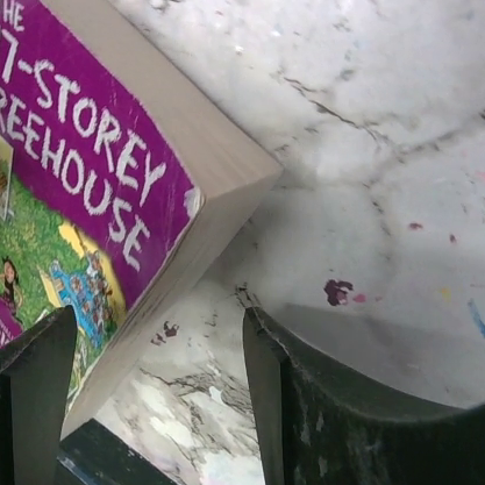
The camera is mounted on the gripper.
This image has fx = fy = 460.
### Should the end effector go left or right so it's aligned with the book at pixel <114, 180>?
left

